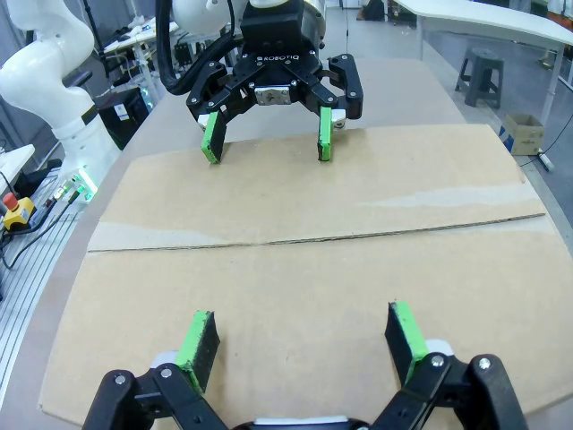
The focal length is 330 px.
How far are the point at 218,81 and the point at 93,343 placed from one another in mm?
259

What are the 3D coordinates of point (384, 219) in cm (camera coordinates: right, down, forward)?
(6.5, -0.3, 19.8)

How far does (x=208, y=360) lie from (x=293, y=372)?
4.1cm

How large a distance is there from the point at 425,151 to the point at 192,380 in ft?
0.749

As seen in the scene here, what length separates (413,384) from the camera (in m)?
0.085

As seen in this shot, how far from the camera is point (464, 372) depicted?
0.088 metres

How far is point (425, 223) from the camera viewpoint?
0.633ft

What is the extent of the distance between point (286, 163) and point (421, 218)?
12.8 cm

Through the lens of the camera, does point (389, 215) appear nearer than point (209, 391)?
No

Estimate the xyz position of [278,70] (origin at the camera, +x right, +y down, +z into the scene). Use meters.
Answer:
(-0.003, -0.145, 0.284)

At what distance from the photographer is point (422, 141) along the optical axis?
26.0 centimetres

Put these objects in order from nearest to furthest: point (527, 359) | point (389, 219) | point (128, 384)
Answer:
point (128, 384)
point (527, 359)
point (389, 219)

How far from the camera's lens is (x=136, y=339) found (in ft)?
0.533

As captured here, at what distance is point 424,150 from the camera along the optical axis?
0.240 metres

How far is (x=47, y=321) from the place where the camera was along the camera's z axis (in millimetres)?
327

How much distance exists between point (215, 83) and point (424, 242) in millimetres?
244

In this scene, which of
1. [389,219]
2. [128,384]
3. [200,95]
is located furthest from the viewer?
[200,95]

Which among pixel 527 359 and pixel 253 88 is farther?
pixel 253 88

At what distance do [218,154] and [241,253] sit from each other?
0.142m

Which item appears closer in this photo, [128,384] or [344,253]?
[128,384]

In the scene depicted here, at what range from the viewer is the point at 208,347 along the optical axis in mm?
128

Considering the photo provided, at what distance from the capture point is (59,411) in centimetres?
14.0

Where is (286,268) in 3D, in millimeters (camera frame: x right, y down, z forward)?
(3, 24, 184)
